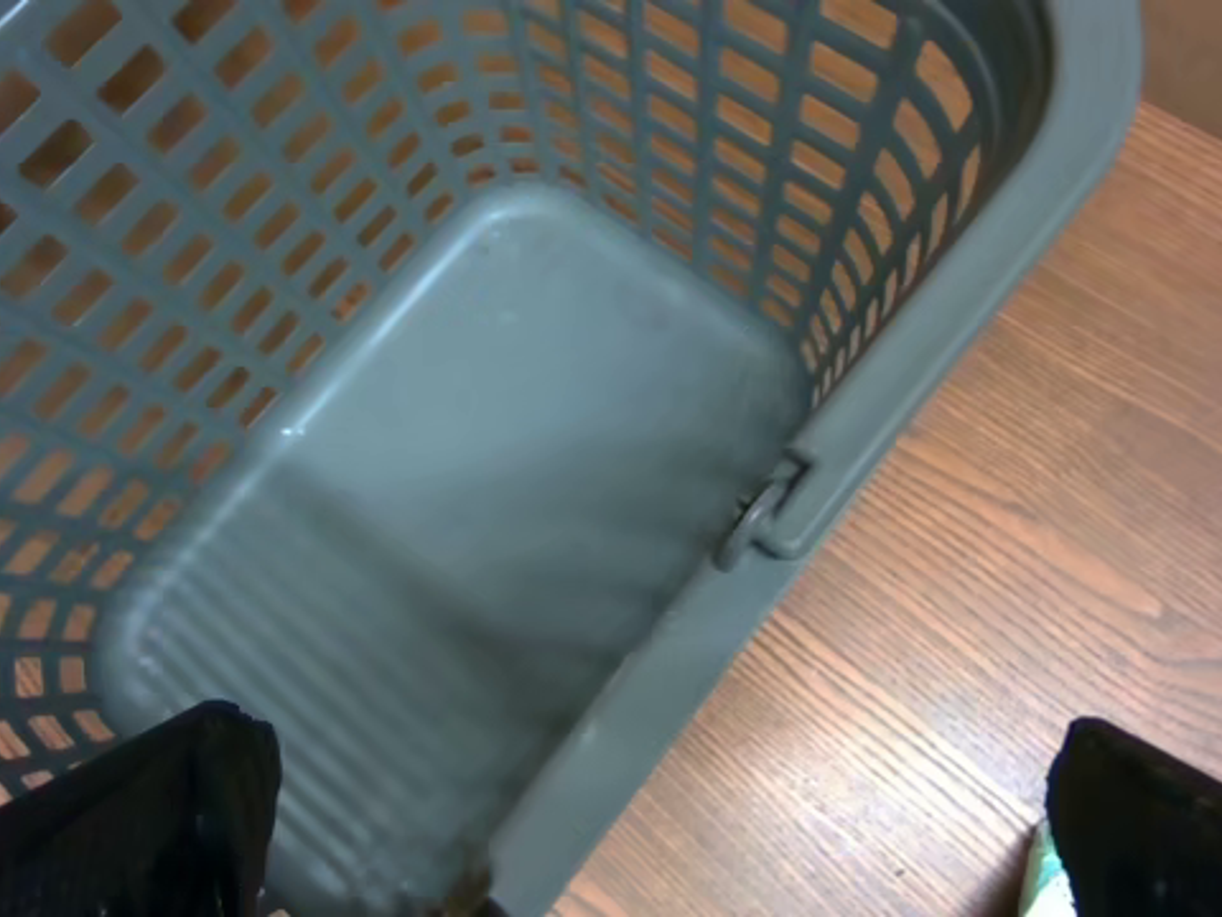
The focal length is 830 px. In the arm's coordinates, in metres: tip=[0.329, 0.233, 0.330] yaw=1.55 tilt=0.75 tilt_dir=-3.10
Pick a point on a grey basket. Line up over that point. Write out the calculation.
Grey basket: at (411, 319)
Spot straight below the gripper: (668, 735)
Error right in the image ≈ -0.152 m
Error up in the image ≈ 0.208 m
Image right, in the arm's axes = (cos(yaw), sin(yaw)) = (cos(1.55), sin(1.55)) = (0.021, 1.000)
Image up, in the arm's axes = (-sin(yaw), cos(yaw)) = (-1.000, 0.021)
Move = error right × image right + error up × image up = -0.152 × (0.021, 1.000) + 0.208 × (-1.000, 0.021) = (-0.211, -0.148) m
Target = tip + move = (0.329, 0.233) + (-0.211, -0.148) = (0.118, 0.085) m
Distance to move = √((-0.211)² + (-0.148)²) = 0.258 m
Lined up already (within 0.02 m)? 0.258 ≥ 0.02, so no
